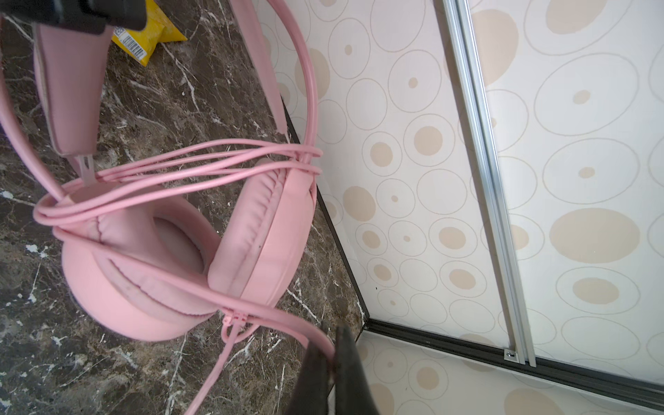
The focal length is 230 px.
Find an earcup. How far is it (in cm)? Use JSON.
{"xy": [245, 234], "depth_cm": 13.8}
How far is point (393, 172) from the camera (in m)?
0.567
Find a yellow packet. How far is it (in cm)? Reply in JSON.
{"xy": [137, 44], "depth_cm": 34.5}
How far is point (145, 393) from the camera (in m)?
0.348
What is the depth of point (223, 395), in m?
0.428
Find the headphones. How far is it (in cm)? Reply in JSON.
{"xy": [118, 271], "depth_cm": 13.0}
